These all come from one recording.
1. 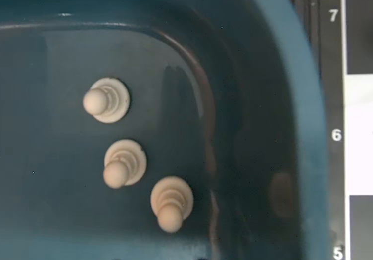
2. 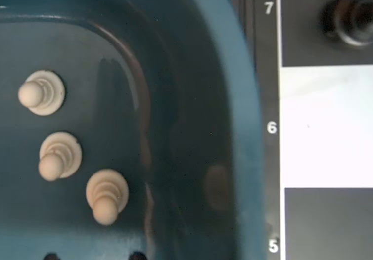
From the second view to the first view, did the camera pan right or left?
left
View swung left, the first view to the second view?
no
